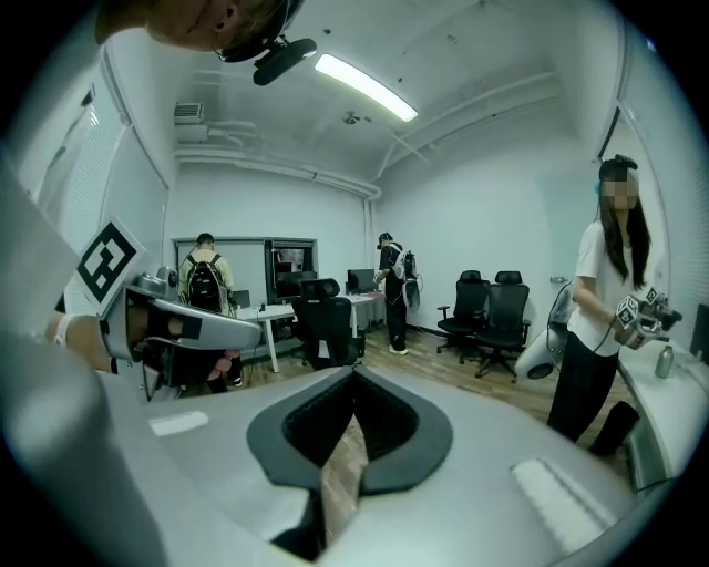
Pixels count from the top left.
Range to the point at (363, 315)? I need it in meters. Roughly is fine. 3.43 meters
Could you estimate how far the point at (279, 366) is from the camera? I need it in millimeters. 2025 millimeters
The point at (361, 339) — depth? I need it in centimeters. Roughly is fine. 158 centimeters
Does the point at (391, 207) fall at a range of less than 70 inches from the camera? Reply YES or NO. NO
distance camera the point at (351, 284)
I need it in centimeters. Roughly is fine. 298 centimeters
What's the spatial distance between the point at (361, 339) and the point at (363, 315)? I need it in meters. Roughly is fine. 1.86 meters
